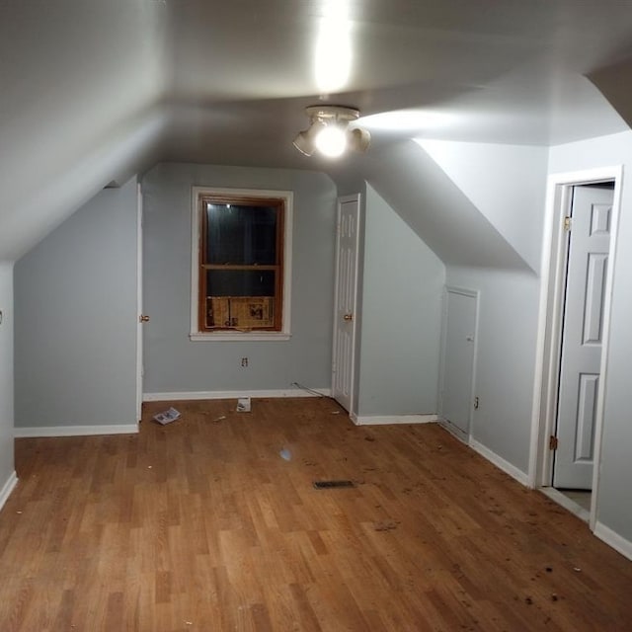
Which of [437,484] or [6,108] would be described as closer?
[6,108]

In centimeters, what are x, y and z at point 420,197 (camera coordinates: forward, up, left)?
(483, 85, -75)

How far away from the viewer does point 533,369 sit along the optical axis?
4.30 meters

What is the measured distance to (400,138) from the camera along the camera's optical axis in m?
4.05

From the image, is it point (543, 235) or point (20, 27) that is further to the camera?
point (543, 235)

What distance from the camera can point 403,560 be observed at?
10.9 ft

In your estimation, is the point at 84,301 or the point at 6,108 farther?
the point at 84,301

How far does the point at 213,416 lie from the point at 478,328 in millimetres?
2357

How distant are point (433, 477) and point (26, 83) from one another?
366 centimetres

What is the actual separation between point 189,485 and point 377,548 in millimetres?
1373

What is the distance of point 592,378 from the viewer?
13.7 ft

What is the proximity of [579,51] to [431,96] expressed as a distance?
0.81m

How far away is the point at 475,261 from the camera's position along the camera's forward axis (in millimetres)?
4969

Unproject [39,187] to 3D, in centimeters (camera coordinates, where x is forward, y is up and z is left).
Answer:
(275, 53, 113)

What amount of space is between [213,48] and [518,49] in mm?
965

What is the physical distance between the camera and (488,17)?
5.88ft

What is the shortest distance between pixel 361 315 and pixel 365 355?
0.33m

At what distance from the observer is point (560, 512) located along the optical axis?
13.0 feet

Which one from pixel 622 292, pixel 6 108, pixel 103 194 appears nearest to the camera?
pixel 6 108

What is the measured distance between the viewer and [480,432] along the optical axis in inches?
197

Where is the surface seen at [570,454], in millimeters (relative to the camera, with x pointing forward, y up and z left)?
(4281, -882, -1616)

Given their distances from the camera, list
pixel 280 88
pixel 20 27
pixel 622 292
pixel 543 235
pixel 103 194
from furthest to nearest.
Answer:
1. pixel 103 194
2. pixel 543 235
3. pixel 622 292
4. pixel 280 88
5. pixel 20 27

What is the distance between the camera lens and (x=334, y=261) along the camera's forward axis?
252 inches
